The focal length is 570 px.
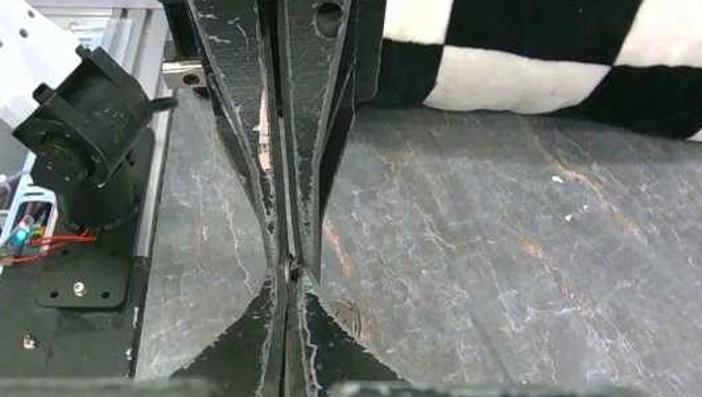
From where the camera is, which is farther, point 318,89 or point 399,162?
point 399,162

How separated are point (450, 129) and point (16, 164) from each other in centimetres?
42.8

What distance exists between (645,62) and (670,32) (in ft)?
0.095

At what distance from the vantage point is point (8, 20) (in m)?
0.346

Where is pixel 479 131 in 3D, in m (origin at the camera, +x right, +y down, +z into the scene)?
(0.131, -0.069, 0.608)

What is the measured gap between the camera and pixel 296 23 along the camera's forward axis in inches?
5.87

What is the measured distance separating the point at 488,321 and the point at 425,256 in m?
0.074

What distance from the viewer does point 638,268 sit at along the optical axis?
520mm

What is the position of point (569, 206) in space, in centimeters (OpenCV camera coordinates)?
(20.3, 0.8, 55.7)

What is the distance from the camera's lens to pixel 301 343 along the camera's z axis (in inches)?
3.65

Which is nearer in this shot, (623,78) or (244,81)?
(244,81)

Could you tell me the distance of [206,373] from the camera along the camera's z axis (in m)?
0.078

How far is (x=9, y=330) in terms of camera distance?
40.2 cm

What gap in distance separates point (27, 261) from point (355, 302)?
26.9 cm

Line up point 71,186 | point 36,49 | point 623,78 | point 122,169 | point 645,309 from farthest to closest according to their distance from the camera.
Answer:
point 623,78 → point 645,309 → point 122,169 → point 71,186 → point 36,49

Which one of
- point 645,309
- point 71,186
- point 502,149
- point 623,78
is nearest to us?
point 71,186

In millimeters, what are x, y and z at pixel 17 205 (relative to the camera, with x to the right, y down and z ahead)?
(-296, 6, 478)

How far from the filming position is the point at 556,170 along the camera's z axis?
0.585 metres

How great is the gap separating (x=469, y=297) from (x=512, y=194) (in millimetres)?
128

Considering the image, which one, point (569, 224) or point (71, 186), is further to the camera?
point (569, 224)

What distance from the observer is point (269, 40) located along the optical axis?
0.154 metres

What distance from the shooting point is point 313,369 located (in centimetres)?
8.1

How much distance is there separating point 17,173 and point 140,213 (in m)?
0.126
